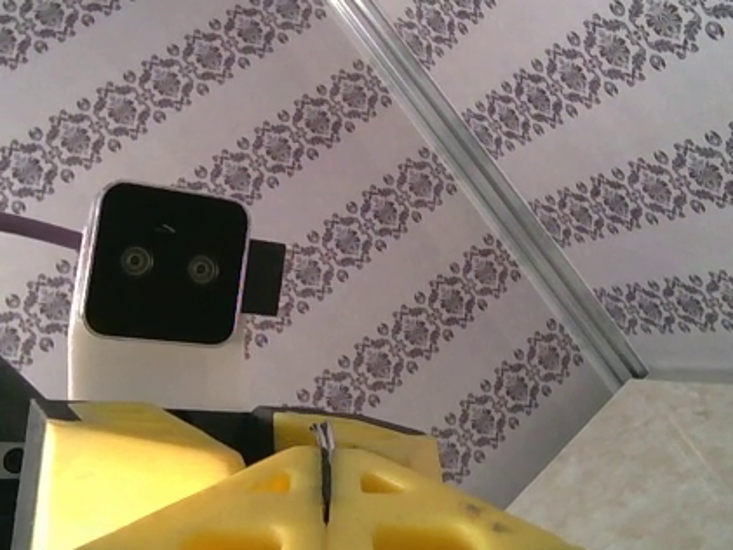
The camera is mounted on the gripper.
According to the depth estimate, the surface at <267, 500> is 7.7 centimetres from the camera.
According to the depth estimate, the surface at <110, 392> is 17.8 centimetres from the camera.
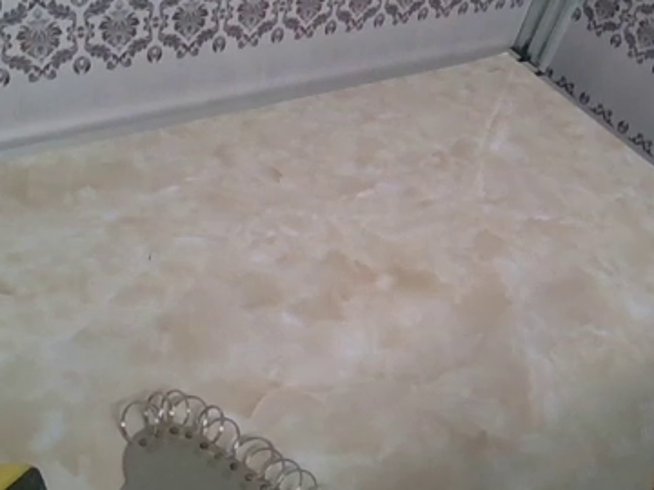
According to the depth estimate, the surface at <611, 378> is 48.6 centimetres from the camera.
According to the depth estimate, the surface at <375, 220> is 55.3 centimetres from the camera.
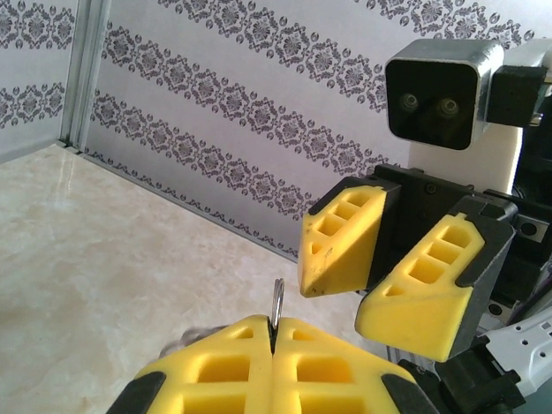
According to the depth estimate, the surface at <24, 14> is 51.7 centimetres from the camera.
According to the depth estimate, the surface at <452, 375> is 41.4 centimetres from the camera.
